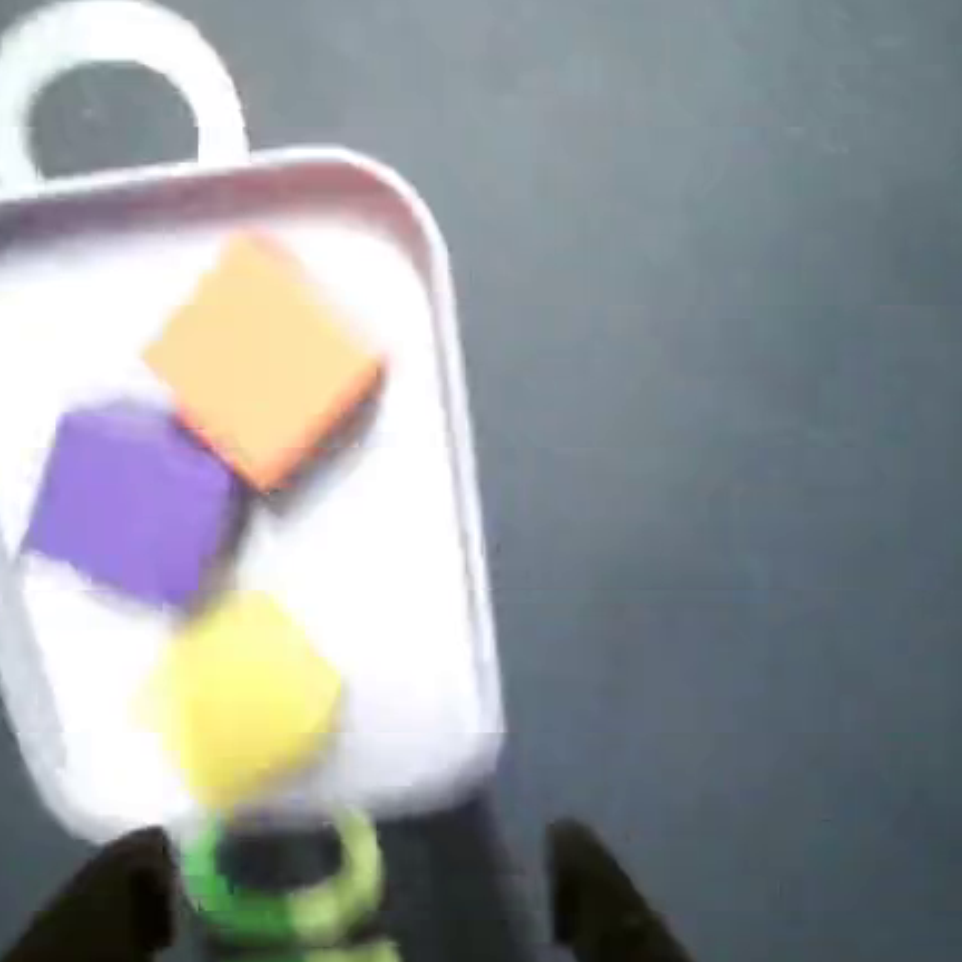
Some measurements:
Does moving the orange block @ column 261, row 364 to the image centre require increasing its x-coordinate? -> yes
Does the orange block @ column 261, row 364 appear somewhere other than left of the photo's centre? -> no
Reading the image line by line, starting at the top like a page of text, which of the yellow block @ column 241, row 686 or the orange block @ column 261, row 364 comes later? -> the yellow block
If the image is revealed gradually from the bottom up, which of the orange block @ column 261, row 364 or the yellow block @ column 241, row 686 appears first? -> the yellow block
